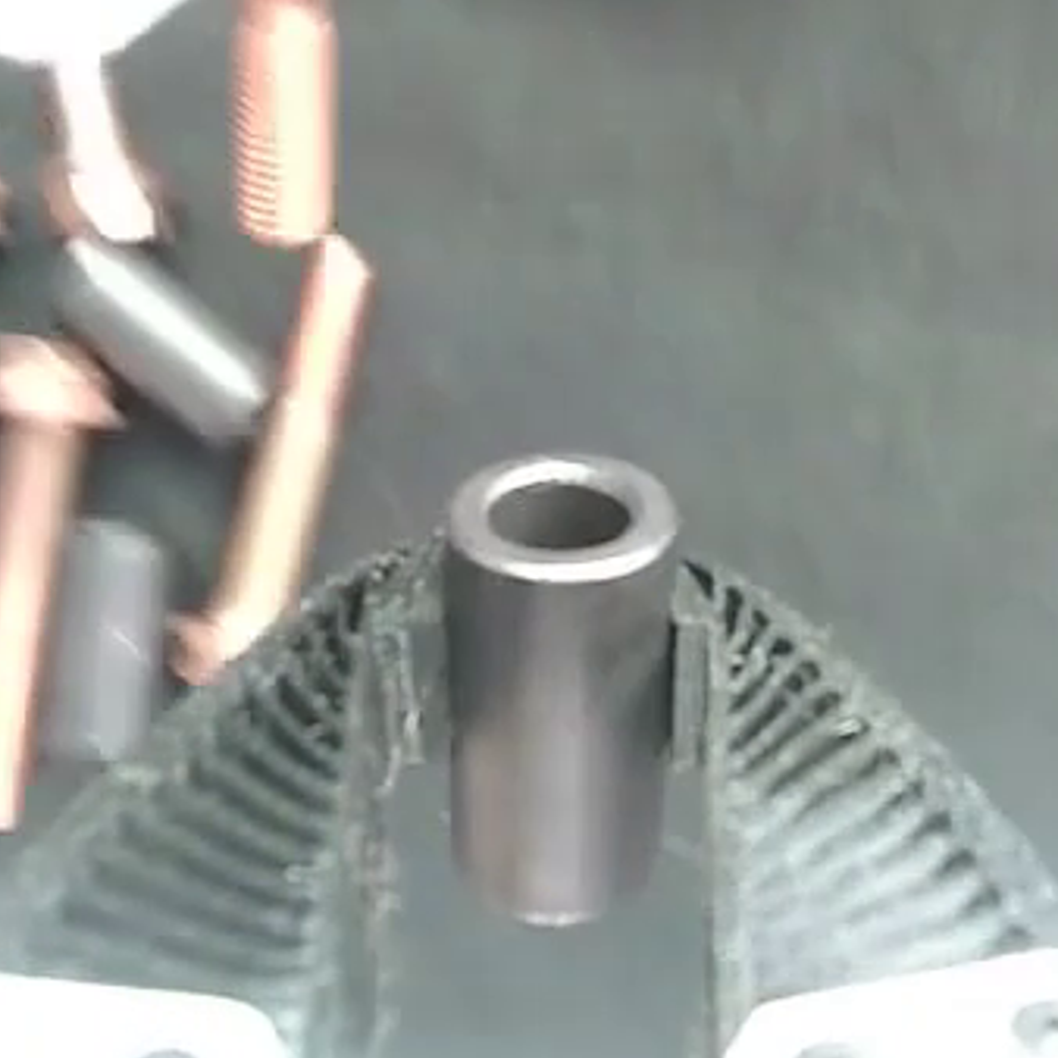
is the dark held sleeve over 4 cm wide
nope
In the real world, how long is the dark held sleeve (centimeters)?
4 cm
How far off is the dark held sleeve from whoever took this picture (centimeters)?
12 cm
